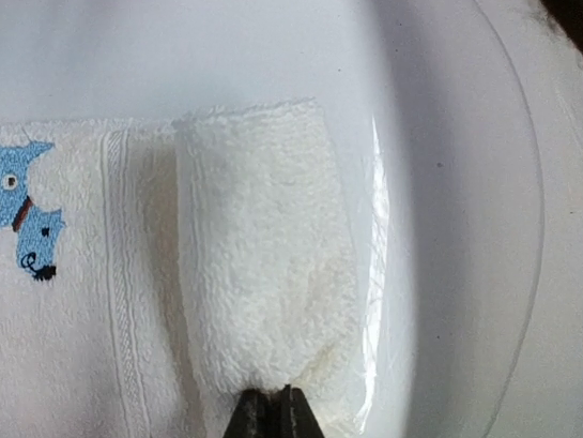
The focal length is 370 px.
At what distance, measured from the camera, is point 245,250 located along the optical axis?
8.3cm

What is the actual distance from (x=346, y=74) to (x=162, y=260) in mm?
105

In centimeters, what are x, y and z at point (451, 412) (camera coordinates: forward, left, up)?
(14.6, -7.7, -9.1)

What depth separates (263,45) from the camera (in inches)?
5.34

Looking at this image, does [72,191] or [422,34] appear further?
[422,34]

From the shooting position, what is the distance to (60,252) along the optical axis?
0.10m

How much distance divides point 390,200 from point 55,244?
12.3cm

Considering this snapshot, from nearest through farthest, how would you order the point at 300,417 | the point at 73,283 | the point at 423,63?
the point at 300,417, the point at 73,283, the point at 423,63

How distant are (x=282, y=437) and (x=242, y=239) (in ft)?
0.15

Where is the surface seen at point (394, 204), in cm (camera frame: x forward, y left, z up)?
(14.6, -4.2, 0.6)

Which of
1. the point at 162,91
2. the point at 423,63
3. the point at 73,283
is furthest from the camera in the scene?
the point at 423,63

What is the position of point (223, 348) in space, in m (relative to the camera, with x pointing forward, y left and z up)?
(0.082, 0.016, -0.030)

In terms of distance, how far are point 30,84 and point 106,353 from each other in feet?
0.33

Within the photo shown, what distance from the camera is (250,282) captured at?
8.3cm

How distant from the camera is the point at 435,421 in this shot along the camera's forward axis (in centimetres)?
14.3

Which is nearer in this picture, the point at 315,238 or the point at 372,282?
the point at 315,238

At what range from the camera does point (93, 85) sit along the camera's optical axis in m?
0.11

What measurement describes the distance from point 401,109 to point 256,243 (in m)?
0.10

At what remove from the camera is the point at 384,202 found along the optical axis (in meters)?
0.14

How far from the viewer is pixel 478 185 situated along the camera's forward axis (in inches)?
5.91

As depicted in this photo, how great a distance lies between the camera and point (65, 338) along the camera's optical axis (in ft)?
0.31

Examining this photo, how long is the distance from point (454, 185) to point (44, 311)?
16.9 cm

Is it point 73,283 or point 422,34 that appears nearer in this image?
point 73,283
